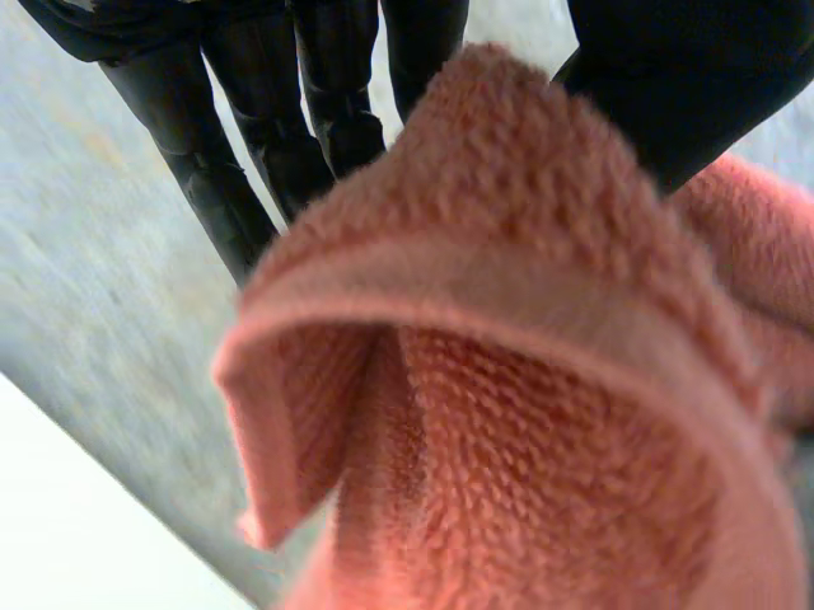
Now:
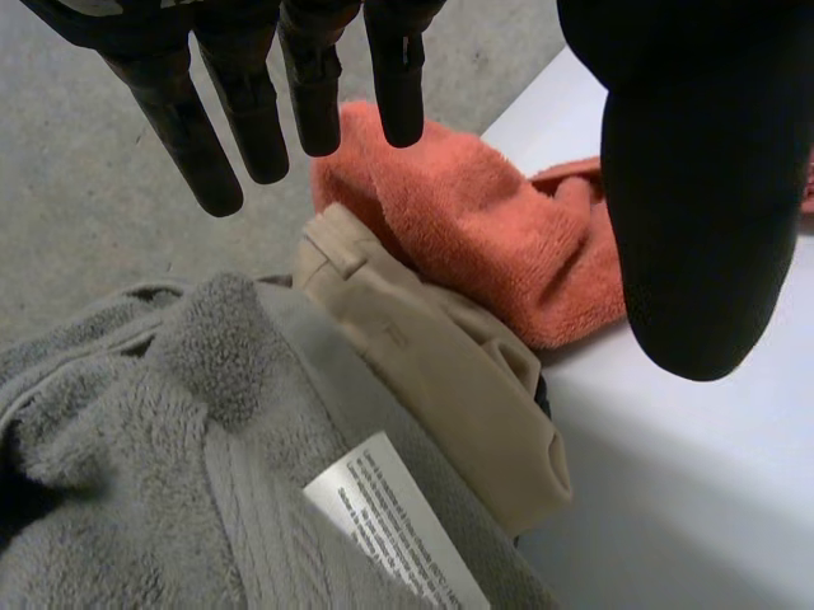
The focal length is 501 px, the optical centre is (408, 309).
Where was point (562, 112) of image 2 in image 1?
out of view
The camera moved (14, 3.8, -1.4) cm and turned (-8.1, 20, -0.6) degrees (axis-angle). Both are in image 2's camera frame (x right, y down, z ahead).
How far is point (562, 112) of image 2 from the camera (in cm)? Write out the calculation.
Match in image 1: out of view, so can't triangulate
Depth by eye ≈ 51.0 cm
